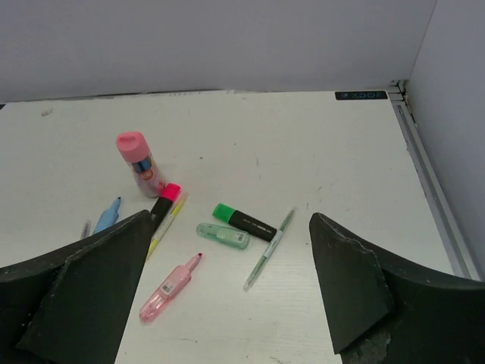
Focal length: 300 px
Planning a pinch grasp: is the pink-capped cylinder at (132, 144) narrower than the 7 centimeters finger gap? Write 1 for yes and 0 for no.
1
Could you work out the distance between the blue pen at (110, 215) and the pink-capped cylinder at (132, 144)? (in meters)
That's roughly 0.140 meters.
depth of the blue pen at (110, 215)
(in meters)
0.499 meters or so.
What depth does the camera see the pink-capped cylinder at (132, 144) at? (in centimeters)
Somewhere near 43.9 centimeters.
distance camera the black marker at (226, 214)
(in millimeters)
471 millimeters.
